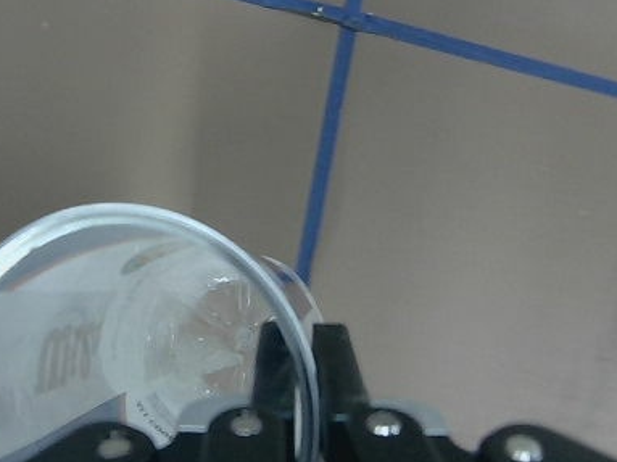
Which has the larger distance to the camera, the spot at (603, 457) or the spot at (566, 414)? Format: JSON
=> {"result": "spot at (566, 414)"}
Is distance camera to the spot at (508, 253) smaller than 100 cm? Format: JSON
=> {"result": true}
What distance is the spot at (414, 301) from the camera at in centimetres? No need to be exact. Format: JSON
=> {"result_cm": 45}
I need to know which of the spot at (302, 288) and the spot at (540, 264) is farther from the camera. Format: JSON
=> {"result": "spot at (540, 264)"}
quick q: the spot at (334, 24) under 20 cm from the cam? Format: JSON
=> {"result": false}
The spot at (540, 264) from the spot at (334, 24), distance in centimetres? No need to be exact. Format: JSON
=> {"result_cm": 20}
